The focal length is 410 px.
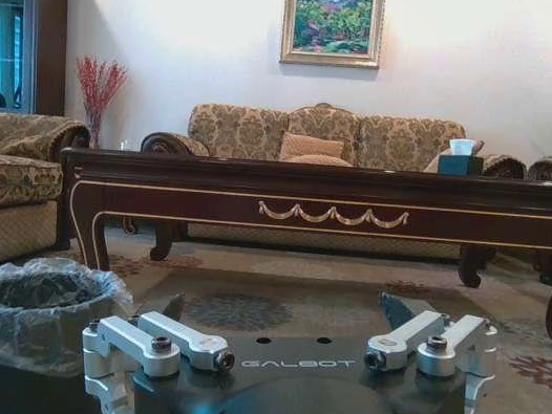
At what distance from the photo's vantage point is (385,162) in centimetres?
298.3

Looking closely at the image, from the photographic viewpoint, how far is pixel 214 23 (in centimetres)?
333.8

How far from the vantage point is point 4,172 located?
148.2 cm

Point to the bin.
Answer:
(32,305)

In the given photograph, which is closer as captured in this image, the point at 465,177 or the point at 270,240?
the point at 465,177

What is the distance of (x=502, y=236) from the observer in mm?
1261

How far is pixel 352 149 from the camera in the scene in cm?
306.9

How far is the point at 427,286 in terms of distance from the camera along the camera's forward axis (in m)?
1.925

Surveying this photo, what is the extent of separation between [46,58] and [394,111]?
9.117 ft

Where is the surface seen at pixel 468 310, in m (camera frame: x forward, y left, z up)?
(1.591, -0.737, -0.399)

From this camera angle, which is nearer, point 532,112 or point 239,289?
point 239,289

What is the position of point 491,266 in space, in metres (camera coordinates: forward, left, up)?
(2.522, -1.306, -0.363)

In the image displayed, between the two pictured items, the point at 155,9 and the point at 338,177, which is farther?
the point at 155,9

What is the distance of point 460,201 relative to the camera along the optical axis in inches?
49.26

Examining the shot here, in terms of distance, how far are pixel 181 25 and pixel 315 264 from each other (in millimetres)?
2348

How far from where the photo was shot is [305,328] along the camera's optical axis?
4.237 feet

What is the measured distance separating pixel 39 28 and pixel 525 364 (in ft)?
11.778

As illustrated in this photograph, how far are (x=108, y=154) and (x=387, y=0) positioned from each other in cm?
288.4
